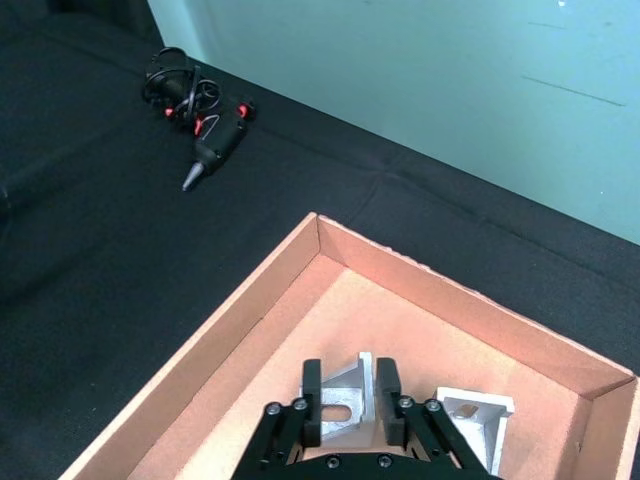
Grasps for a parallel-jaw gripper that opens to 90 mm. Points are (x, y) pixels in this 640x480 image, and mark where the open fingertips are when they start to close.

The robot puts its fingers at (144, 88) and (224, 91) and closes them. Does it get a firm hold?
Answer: Yes

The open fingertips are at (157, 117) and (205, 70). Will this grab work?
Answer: Yes

